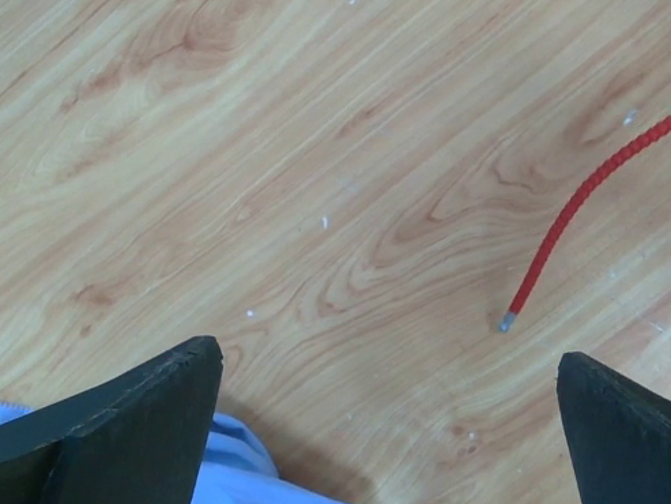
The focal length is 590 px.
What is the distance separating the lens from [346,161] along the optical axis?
32.5cm

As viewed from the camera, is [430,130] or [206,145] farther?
[206,145]

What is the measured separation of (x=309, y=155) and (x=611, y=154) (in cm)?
15.9

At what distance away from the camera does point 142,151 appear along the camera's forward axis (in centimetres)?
36.2

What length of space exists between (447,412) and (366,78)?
7.26 inches

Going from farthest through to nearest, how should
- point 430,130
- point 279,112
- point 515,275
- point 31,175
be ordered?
point 31,175, point 279,112, point 430,130, point 515,275

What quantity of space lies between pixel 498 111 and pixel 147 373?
24.4 cm

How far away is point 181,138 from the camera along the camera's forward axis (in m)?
0.36

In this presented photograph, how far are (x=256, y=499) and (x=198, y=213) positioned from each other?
6.44 inches

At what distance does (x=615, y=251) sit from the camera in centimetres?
27.8

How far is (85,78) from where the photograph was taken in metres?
0.38

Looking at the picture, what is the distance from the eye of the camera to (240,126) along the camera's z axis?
1.136 ft

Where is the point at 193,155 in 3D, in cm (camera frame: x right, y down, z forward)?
(-8.1, -5.5, 35.2)

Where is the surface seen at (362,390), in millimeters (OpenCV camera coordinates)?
(15, 72, 304)

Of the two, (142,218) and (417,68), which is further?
(142,218)

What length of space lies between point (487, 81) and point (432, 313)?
12.6 centimetres

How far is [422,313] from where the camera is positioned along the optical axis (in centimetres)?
30.1

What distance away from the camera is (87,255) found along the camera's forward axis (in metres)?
0.36

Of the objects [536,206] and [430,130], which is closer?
[536,206]

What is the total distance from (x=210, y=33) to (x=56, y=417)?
12.12 inches

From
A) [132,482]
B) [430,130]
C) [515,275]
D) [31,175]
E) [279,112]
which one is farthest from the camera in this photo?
[31,175]

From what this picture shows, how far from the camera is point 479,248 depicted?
0.976ft

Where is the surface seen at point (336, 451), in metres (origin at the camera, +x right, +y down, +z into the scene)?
(0.001, 0.104, 0.303)
